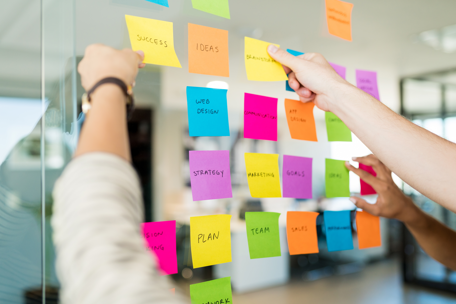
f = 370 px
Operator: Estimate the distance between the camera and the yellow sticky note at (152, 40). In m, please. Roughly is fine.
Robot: Around 0.54 m.
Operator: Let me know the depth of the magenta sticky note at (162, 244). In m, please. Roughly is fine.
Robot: Around 0.55 m.
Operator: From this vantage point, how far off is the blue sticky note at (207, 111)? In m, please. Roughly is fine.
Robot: Around 0.59 m.
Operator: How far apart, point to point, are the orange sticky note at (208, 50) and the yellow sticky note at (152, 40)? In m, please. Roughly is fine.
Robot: Around 0.09 m.
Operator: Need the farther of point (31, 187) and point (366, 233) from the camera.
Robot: Point (366, 233).
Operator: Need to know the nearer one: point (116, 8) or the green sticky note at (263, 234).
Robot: Point (116, 8).
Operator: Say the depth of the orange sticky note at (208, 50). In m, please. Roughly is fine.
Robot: Around 0.59 m.
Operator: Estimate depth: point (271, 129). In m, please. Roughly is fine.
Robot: Around 0.66 m.
